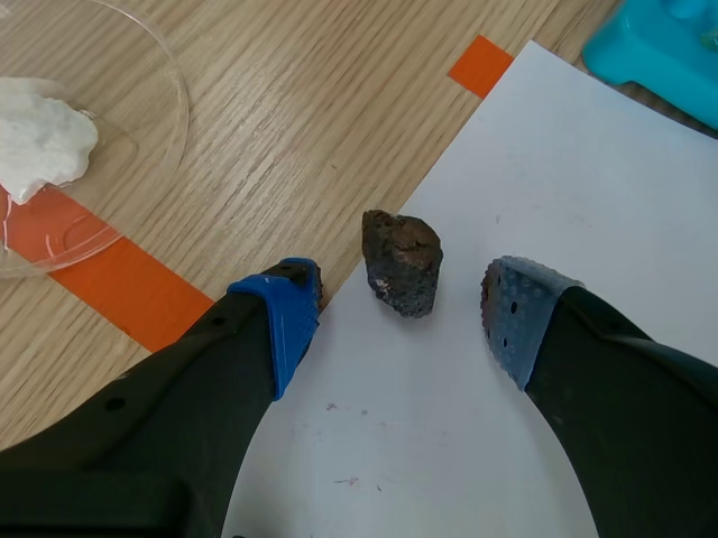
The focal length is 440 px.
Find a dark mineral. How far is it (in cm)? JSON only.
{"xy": [399, 246], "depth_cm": 10.1}
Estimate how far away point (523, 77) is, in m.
0.137
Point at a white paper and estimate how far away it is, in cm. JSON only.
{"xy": [567, 176], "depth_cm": 13.0}
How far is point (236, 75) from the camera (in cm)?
13.4
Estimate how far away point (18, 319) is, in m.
0.115
